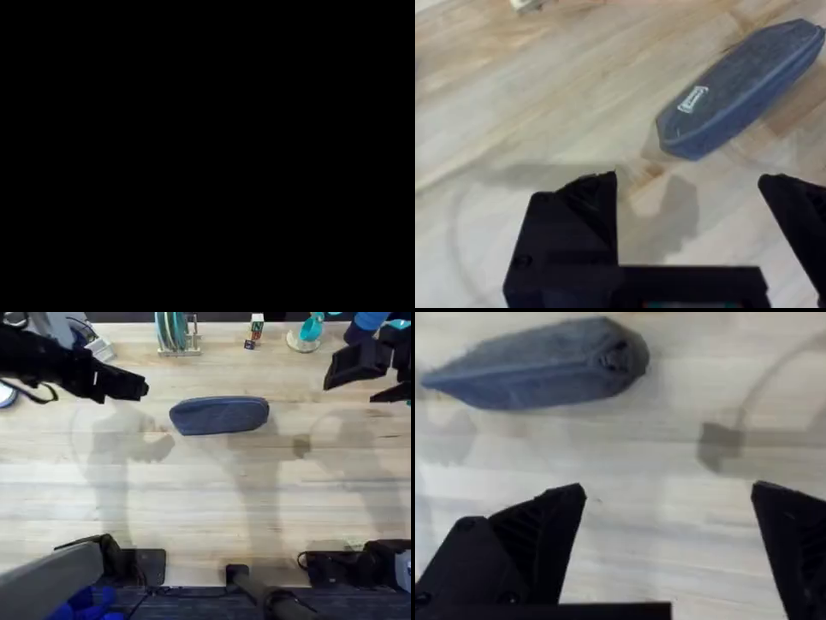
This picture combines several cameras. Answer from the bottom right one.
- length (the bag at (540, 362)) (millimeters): 238
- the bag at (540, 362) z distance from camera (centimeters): 35.1
